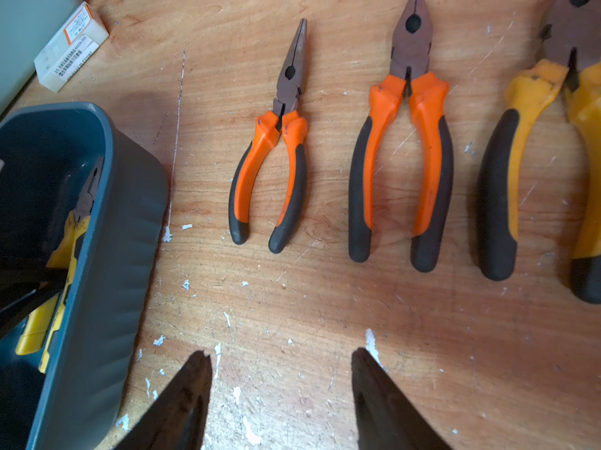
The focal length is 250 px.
how far is the point at column 151, row 125 from the point at column 425, row 269 in real life
(in inches) Leave out the unit. 10.1
how far is the point at column 92, row 257 from the point at column 89, row 77 in real life
(in inches) Leave out the unit. 10.2
how far is the point at column 115, row 37 from the point at column 294, row 365 in real life
(in inches) Leave out the unit. 14.8
which is nearer, the point at column 115, row 37 or the point at column 425, row 269 point at column 425, row 269
What's the depth to the point at column 92, row 257? (in inches) Leave out the unit. 5.5
